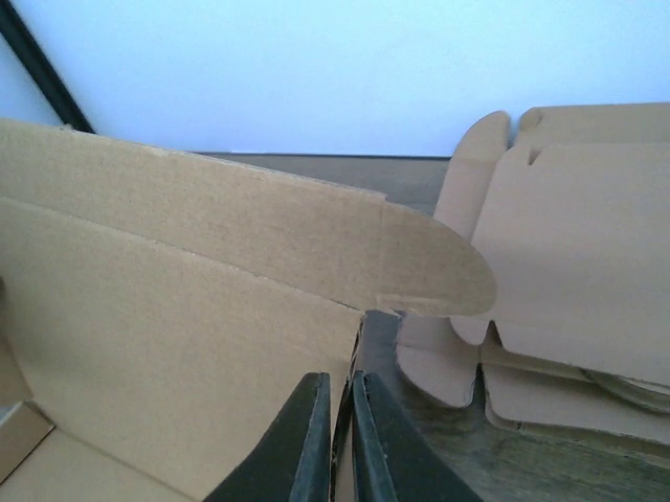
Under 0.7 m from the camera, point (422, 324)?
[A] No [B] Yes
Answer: [B]
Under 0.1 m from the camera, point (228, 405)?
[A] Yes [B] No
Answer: [B]
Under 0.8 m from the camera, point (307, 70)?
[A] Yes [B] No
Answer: [A]
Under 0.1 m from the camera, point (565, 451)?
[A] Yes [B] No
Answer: [B]
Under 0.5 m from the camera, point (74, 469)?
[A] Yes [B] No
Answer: [A]
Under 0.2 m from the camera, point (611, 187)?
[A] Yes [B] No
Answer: [B]
